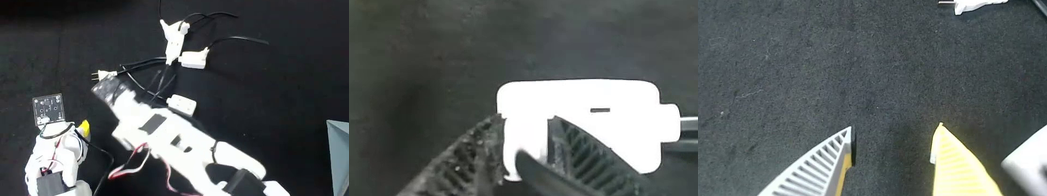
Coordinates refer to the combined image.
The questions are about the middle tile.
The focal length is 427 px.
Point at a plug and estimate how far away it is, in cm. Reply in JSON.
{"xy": [589, 122], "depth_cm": 12.9}
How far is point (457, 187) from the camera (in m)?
0.100
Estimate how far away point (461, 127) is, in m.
0.148
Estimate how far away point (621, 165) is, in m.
0.106
